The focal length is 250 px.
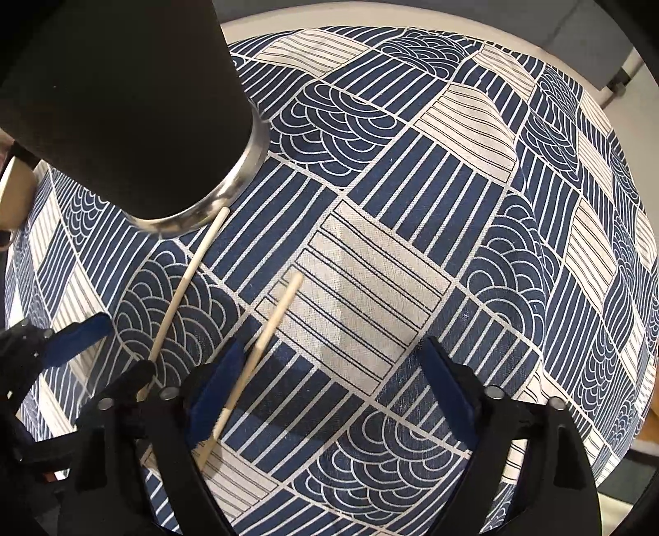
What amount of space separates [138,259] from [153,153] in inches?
3.18

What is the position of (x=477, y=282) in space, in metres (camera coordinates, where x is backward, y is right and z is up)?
(-0.121, 0.081, -0.004)

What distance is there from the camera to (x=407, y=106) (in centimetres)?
14.0

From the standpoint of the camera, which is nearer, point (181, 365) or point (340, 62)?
point (181, 365)

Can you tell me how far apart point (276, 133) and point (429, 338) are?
14.3cm

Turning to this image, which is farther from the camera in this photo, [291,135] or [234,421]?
[291,135]

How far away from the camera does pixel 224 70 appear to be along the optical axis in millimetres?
79

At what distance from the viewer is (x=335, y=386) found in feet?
0.375

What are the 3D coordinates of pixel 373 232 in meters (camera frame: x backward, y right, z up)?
(-0.126, 0.023, 0.022)

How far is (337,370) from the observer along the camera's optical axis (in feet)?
0.379

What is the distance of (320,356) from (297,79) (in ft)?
0.608

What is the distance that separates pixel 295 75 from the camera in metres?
0.145

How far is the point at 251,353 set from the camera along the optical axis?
117 millimetres

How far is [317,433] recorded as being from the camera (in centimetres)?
11.0

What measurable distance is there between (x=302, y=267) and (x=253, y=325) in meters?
0.038

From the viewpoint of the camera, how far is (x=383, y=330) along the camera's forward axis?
118 mm

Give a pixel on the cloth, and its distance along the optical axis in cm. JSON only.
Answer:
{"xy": [412, 205], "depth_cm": 12.8}
